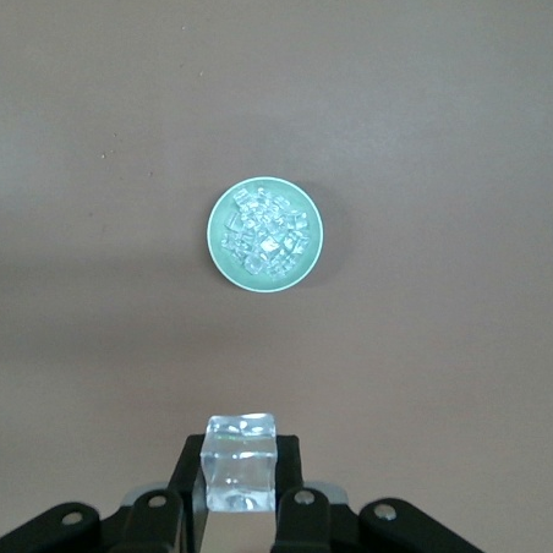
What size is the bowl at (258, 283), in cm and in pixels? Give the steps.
Physical span ≈ 13.6 cm
Edges: (264, 176), (264, 291)
Span in the image = 291 - 176 = 115 px
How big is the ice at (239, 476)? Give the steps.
Physical span ≈ 2.9 cm
Edges: (239, 416), (239, 512)
Span in the image = 512 - 416 = 96 px
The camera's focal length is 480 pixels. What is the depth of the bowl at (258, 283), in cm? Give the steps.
Depth = focal length × physical span / span in the image = 480 × 13.6 / 115 = 56.8 cm
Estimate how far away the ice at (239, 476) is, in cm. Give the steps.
Depth = focal length × physical span / span in the image = 480 × 2.9 / 96 = 14.5 cm
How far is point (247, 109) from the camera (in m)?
0.568
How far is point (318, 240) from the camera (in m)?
0.559
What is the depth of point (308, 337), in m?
0.629
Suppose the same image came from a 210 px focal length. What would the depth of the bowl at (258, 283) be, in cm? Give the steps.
Depth = focal length × physical span / span in the image = 210 × 13.6 / 115 = 24.8 cm
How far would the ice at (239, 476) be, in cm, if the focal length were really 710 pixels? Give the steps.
Depth = focal length × physical span / span in the image = 710 × 2.9 / 96 = 21.4 cm
